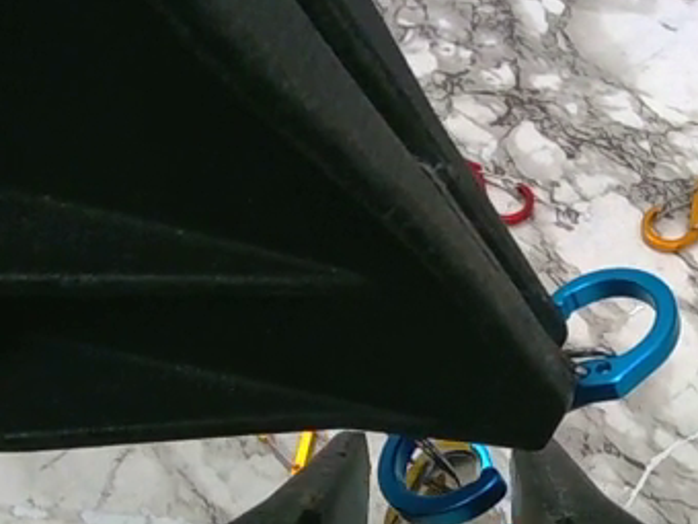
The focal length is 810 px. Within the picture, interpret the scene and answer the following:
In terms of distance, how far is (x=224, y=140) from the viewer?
8.0 cm

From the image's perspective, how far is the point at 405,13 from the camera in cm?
45.2

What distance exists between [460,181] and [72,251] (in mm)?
42

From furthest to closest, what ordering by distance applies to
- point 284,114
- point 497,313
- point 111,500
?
1. point 111,500
2. point 497,313
3. point 284,114

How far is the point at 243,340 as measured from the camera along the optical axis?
0.319 feet

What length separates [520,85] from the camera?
1.302 feet

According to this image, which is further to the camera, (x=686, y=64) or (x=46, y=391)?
(x=686, y=64)

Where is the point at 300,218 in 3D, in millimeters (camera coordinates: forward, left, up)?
(85, 5, 4)

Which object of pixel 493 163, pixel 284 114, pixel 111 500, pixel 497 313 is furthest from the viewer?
pixel 493 163

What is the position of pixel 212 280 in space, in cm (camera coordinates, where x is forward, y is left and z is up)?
(8.6, 1.4, -0.2)

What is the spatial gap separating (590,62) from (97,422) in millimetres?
355

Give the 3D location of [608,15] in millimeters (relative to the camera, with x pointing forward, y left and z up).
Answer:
(417, -134, 128)

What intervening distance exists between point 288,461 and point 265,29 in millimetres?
244

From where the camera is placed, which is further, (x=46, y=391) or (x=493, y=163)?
(x=493, y=163)

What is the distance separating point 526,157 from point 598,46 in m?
0.084

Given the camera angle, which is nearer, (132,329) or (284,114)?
(284,114)

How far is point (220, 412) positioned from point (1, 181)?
0.034m

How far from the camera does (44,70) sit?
0.257ft

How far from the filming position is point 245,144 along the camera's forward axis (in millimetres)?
80

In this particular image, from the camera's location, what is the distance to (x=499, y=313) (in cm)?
9.3

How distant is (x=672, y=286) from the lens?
30.5 centimetres

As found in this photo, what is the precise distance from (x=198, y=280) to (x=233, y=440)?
233 millimetres

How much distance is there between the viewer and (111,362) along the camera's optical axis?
0.326 feet
